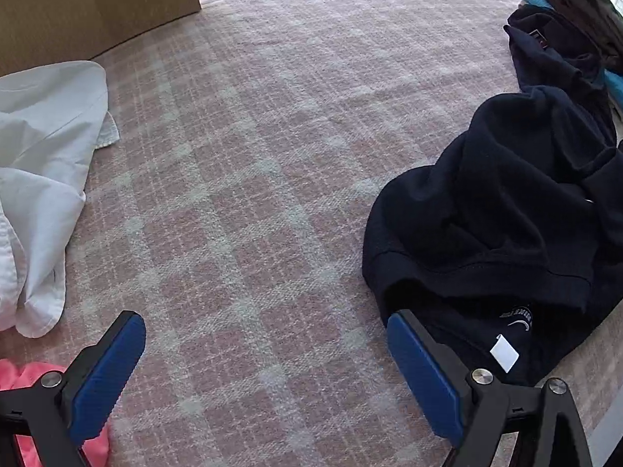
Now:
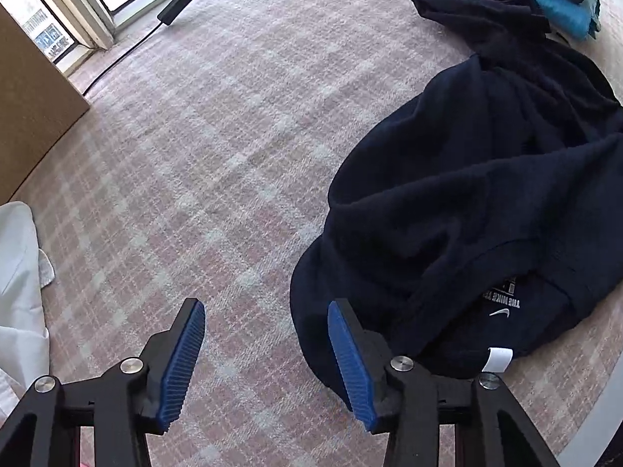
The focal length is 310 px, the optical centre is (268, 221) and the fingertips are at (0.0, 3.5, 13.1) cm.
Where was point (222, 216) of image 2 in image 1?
[345, 127]
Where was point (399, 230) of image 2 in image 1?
[505, 194]
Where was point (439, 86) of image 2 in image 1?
[539, 95]
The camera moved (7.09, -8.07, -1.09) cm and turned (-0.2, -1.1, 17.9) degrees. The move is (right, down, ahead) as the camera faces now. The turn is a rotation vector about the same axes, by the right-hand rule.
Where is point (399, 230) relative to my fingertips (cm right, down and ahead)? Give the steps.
In image 1: (505, 194)
Lens distortion: too large to triangulate
Estimated depth ≈ 15.4 cm
Right of the camera ≈ 7.0 cm
Down from the camera ≈ 0.5 cm
Offset = (right, down, depth) - fingertips = (7.0, 0.5, 15.4) - (0.0, 3.5, 13.1) = (7.0, -3.0, 2.3) cm
Would closing now pinch that exact spot? no
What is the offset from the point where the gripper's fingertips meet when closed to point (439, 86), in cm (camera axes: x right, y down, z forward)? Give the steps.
In image 1: (539, 95)
Lens distortion: too large to triangulate
Estimated depth ≈ 17.5 cm
Right of the camera ≈ 11.8 cm
Down from the camera ≈ -9.4 cm
Offset = (right, down, depth) - fingertips = (11.8, -9.4, 17.5) - (0.0, 3.5, 13.1) = (11.8, -12.9, 4.4) cm
Would closing now pinch that exact spot? no
